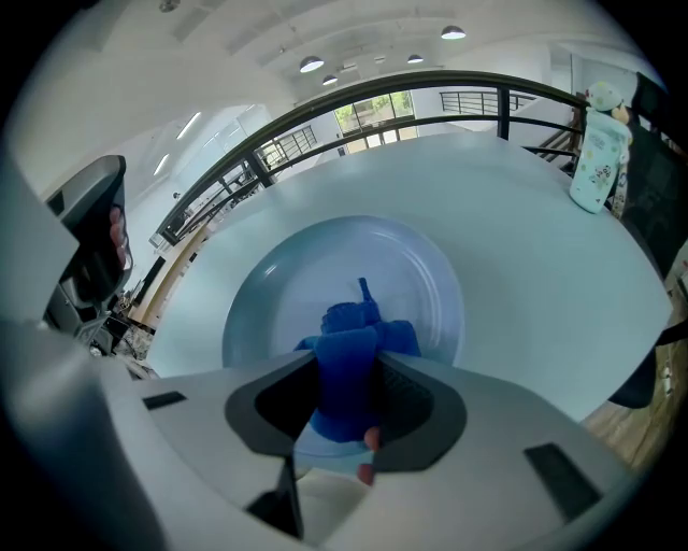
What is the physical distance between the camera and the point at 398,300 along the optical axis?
15.0 cm

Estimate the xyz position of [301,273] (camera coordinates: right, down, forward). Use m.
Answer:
(-0.059, 0.011, 0.221)

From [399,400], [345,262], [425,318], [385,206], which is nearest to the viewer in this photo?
[399,400]

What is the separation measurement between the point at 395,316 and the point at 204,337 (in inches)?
12.04

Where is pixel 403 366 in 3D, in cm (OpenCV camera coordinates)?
(3.0, 5.0, 6.9)

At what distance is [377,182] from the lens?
0.325 m

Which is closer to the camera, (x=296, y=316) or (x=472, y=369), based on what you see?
(x=472, y=369)

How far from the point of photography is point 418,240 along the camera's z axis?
0.153 metres

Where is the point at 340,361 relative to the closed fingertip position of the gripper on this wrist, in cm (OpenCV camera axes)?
(0.5, 0.1, -2.3)

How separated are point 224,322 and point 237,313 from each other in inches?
2.71

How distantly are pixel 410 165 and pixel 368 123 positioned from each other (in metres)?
6.901

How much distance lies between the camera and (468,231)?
0.170m

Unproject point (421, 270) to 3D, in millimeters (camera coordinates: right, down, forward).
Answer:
(77, 5, 148)

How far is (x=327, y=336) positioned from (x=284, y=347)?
102 millimetres

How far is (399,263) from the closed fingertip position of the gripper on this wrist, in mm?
107

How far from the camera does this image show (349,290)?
178mm

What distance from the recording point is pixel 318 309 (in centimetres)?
17.6

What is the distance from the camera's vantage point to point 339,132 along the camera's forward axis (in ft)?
17.296

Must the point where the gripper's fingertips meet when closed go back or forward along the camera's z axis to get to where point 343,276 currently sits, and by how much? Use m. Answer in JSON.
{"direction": "forward", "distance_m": 0.087}

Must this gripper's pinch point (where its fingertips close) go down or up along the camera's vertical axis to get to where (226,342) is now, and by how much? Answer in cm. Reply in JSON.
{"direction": "down", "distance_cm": 4.0}

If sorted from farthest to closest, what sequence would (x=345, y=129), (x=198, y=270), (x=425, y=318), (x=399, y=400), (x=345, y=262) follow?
(x=345, y=129), (x=198, y=270), (x=345, y=262), (x=425, y=318), (x=399, y=400)

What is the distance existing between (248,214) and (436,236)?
0.582 metres

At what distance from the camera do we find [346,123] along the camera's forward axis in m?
4.961

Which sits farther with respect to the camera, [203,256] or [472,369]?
[203,256]

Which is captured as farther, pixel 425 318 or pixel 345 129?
pixel 345 129

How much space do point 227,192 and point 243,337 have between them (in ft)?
9.897

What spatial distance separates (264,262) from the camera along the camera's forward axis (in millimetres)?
229
